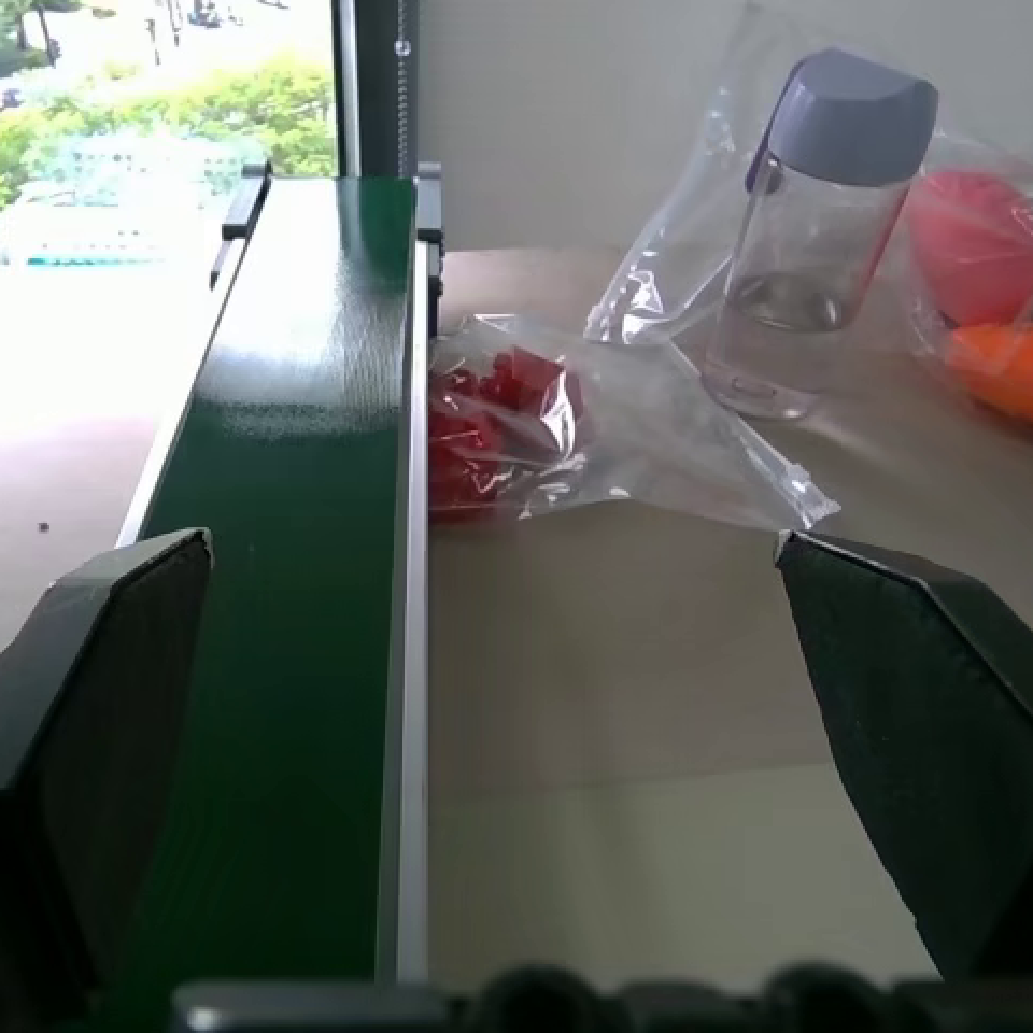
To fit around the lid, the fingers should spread 0.061 meters.
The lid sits 0.334 meters from the camera.
